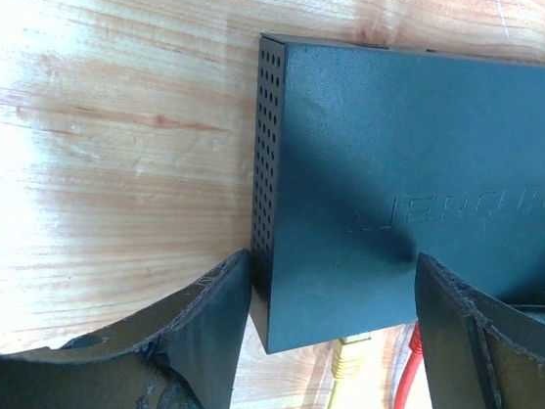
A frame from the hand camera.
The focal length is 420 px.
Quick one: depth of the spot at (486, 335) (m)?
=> Looks like 0.075 metres.
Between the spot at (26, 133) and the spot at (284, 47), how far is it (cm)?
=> 7.0 centimetres
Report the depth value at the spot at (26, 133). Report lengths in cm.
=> The camera is 11.9 centimetres from the spot at (26, 133).
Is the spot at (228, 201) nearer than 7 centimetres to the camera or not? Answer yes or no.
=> no
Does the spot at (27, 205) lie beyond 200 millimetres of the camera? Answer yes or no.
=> no
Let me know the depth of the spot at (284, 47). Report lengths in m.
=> Looks like 0.105 metres.
